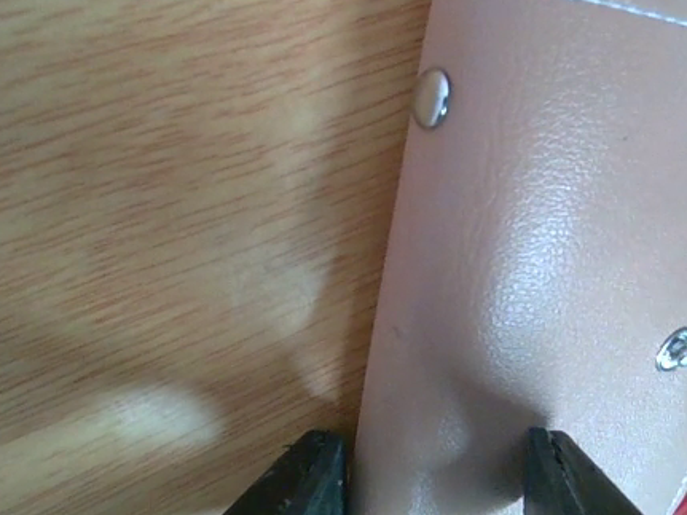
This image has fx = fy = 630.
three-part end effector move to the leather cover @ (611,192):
Right: 2.2 centimetres / up: 4.3 centimetres / forward: 0.3 centimetres
